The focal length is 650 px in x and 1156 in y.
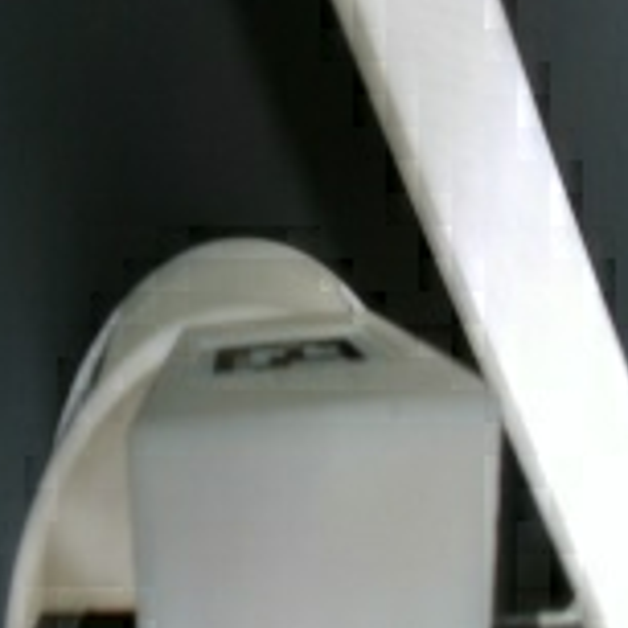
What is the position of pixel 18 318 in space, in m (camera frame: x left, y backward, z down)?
(0.068, -0.146, 0.001)

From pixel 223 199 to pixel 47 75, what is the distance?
41 mm

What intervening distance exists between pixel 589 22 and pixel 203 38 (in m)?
0.09

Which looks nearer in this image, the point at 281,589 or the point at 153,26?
the point at 281,589

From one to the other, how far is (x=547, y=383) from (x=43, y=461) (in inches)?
4.49

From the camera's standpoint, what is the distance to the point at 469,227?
124mm

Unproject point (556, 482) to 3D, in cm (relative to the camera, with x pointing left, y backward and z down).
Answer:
(-4.9, -13.7, 1.9)

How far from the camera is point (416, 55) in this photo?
117mm

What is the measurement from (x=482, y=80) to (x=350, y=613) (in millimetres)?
69

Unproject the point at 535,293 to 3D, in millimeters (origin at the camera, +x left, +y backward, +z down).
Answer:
(-42, -129, -2)

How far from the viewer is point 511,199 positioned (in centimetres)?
12.4

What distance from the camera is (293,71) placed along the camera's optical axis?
145 mm

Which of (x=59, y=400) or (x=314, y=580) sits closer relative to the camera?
(x=314, y=580)

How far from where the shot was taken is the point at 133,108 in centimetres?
14.1

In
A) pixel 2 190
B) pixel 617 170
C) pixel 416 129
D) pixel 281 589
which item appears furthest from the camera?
pixel 617 170

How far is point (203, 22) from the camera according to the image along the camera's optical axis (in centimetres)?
14.0

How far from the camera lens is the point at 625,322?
0.551ft

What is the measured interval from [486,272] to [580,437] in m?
0.03

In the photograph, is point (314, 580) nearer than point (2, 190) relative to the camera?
Yes

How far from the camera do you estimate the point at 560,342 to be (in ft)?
0.43

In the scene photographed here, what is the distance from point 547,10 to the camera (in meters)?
0.15

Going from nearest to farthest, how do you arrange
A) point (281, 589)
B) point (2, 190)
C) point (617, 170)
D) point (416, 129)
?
point (281, 589)
point (416, 129)
point (2, 190)
point (617, 170)

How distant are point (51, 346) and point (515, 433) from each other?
103mm
